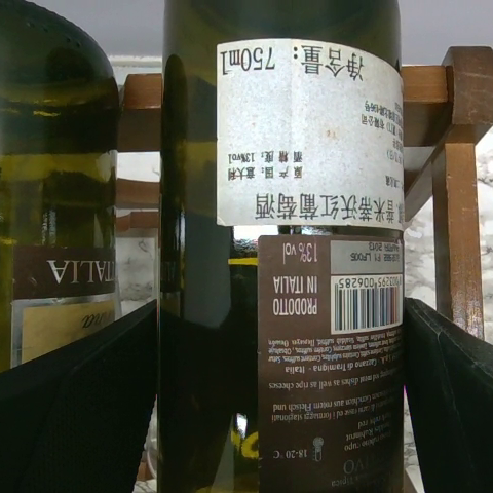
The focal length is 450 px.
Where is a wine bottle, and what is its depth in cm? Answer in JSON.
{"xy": [280, 317], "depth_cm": 10.2}
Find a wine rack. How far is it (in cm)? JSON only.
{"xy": [450, 89], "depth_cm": 15.2}
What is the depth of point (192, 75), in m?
0.112
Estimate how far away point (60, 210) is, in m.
0.130
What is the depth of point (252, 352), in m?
0.102
